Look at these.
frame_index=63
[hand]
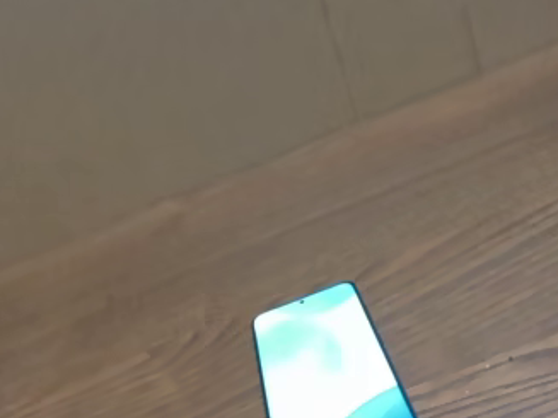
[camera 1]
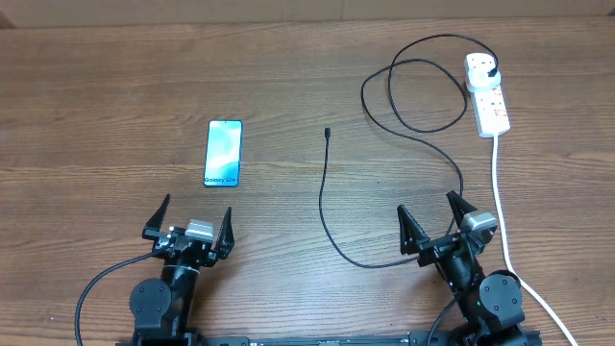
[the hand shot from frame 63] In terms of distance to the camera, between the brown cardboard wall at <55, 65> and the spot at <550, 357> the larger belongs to the brown cardboard wall at <55, 65>.
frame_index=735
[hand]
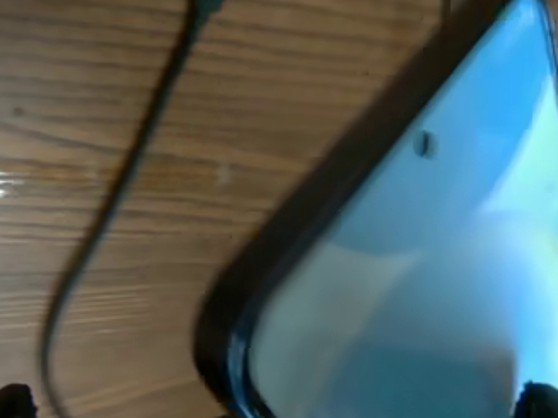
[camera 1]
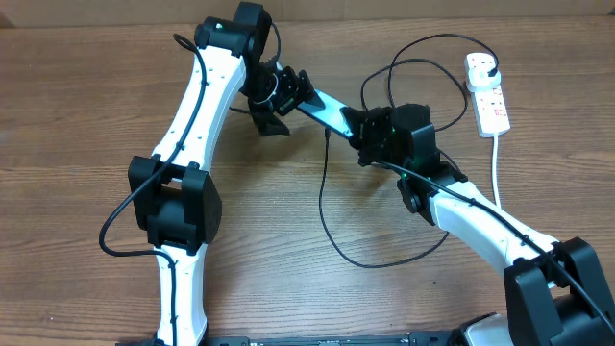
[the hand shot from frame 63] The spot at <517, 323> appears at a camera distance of 31 cm.
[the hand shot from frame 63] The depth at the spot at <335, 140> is 61 cm.
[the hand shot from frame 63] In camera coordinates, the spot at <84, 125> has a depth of 59 cm.
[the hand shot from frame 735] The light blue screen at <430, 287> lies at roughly 8 cm from the camera.
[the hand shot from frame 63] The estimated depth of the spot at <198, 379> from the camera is 36 cm.
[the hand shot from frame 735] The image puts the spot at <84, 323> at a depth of 27 cm.
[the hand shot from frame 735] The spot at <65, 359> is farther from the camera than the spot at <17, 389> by 19 cm.
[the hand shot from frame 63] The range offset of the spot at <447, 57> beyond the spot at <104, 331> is 18 cm.
